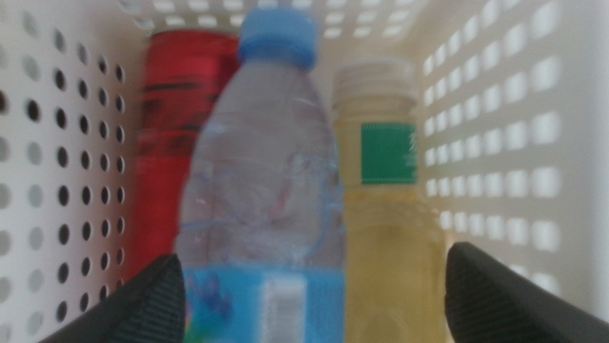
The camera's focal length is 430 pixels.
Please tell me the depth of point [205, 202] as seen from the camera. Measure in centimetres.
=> 15.4 cm.
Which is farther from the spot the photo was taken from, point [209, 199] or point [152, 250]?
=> Point [152, 250].
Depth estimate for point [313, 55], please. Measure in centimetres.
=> 19.8 cm.
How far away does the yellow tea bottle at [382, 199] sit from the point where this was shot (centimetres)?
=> 19.1 cm.
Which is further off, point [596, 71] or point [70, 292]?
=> Point [70, 292].
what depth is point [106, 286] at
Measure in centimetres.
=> 20.5 cm.
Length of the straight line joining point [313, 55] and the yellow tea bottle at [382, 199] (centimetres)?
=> 7.3 cm.
